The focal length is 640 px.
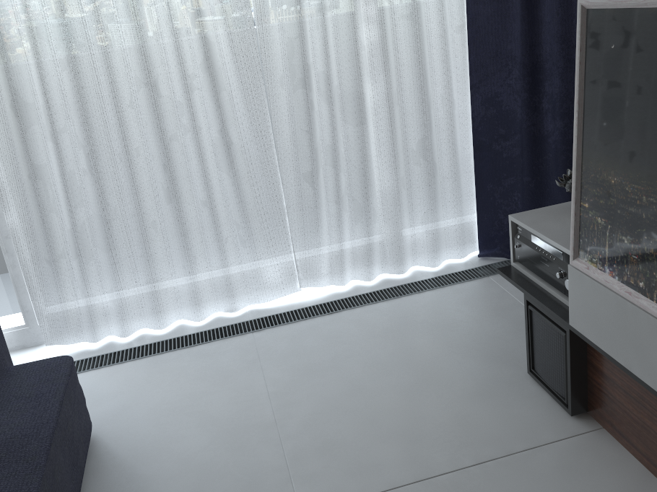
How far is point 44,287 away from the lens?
2661 mm

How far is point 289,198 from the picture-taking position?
277 cm

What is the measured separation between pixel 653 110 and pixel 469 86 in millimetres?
1492

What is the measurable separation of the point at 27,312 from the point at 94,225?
53cm

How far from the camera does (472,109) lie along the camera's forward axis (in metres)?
2.82

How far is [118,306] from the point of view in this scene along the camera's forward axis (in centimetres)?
273

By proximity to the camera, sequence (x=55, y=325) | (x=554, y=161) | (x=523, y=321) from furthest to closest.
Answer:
(x=554, y=161) > (x=55, y=325) > (x=523, y=321)

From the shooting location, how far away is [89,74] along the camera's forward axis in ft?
7.92

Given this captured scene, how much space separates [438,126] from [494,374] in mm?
1169

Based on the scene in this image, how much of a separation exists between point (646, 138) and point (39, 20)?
2101mm

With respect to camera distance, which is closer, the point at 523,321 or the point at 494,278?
the point at 523,321

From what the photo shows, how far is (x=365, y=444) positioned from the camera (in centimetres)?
197

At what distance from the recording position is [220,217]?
273 centimetres

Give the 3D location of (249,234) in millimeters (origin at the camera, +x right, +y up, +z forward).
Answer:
(-342, 52, 2753)

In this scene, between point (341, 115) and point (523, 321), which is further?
point (341, 115)

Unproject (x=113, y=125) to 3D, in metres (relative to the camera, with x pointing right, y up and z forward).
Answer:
(-0.86, 0.48, 2.50)

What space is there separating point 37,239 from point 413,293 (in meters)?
1.59

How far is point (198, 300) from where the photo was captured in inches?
110

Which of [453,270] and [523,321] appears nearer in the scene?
[523,321]

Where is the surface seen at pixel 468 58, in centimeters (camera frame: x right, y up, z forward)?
(61, 82, 274)

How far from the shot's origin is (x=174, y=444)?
6.88ft

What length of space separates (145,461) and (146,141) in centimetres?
124

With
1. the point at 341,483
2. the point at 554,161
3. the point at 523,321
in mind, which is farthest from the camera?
the point at 554,161
